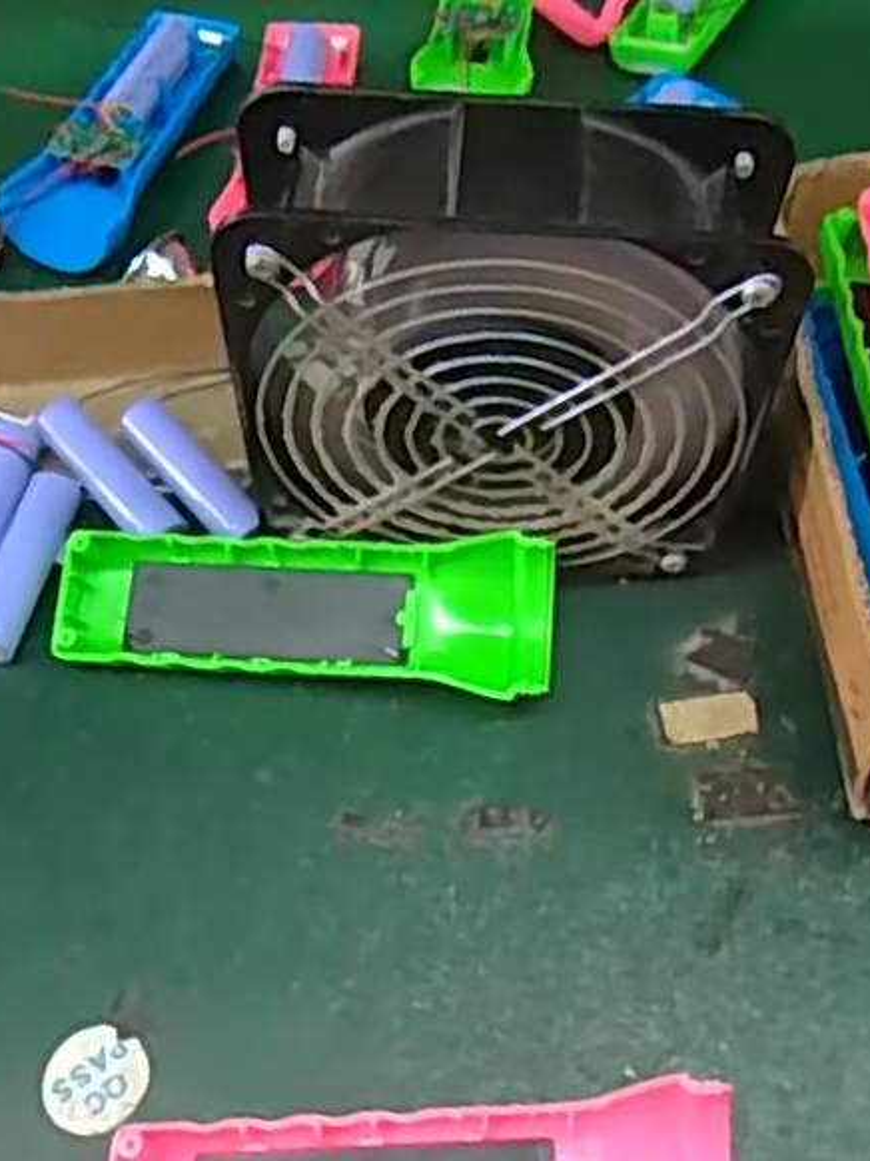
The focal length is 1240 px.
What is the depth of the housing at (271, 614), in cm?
39.8
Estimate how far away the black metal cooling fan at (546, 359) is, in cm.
36.7
